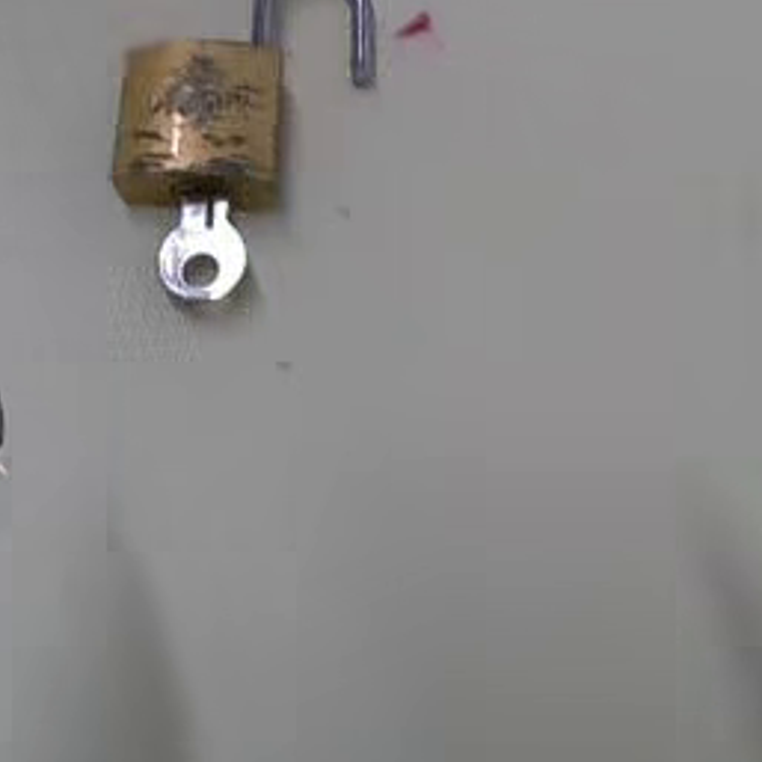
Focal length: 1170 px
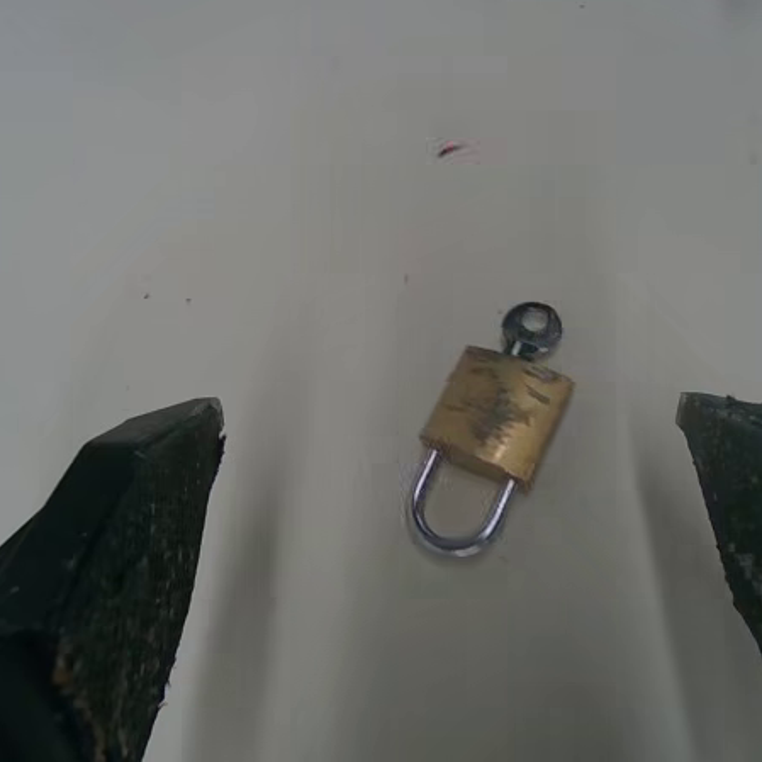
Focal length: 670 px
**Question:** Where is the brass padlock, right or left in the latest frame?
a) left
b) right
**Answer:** b

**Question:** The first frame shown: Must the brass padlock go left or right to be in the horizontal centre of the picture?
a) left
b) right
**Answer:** b

